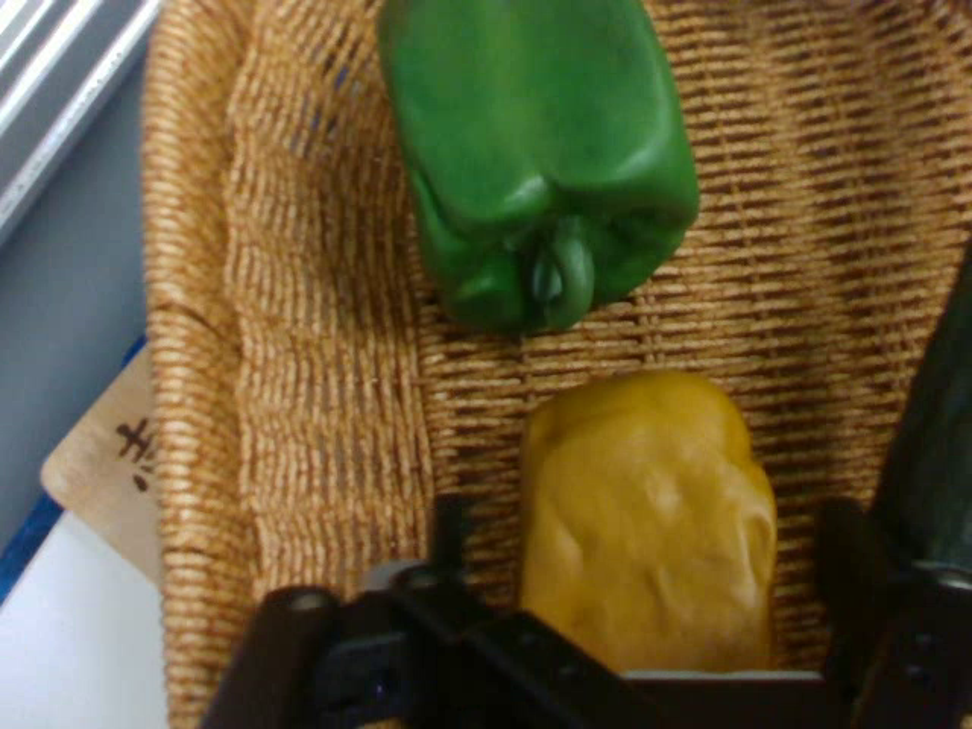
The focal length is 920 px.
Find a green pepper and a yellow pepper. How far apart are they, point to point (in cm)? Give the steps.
Green pepper: at (541, 152), depth: about 18.9 cm
Yellow pepper: at (653, 515), depth: about 18.2 cm
Offset across the image: about 7.7 cm
Depth offset = 18.9 - 18.2 = 0.7 cm
Straight-line distance = sqrt(offset across the image^2 + depth offset^2) = sqrt(7.7^2 + 0.7^2) = 7.7 cm
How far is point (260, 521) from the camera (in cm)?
19.1
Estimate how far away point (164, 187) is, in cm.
18.4
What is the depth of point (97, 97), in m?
0.42
